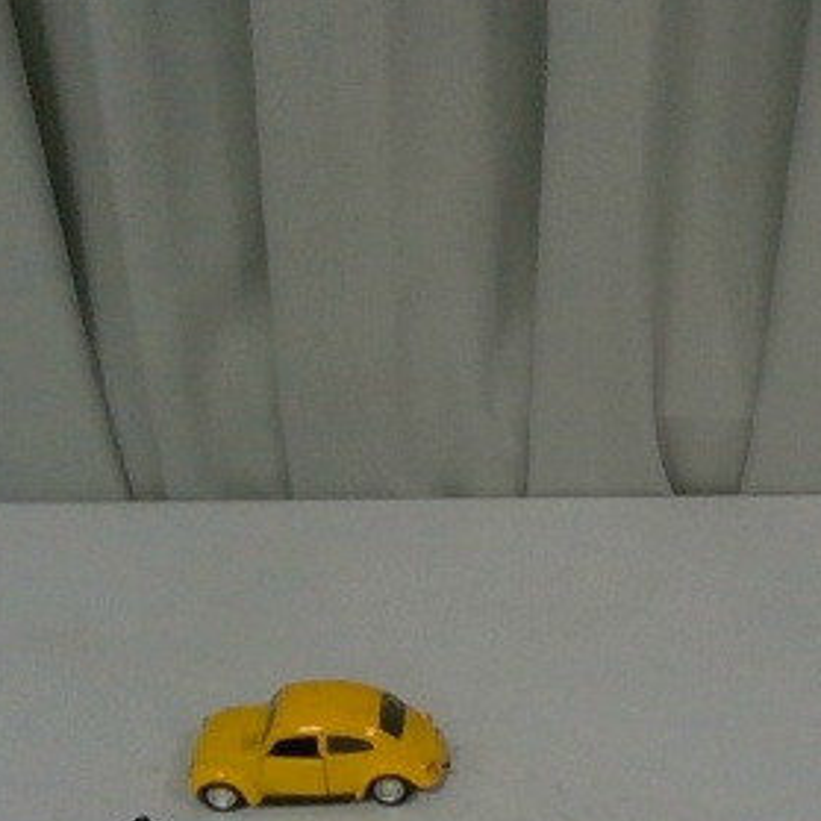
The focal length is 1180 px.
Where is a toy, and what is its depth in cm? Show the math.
Location: (322, 740)
Edge pixels: (197, 748), (444, 739)
Size in pixels = sqrt((444 - 197)**2 + (748 - 739)**2) = 247 px
Physical size ~ 9.4 cm
Distance from the camera = focal length * physical size / size in pixels = 1180 * 9.4 / 247 = 44.9 cm
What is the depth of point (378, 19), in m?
0.50
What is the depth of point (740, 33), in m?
0.52
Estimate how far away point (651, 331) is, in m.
0.58
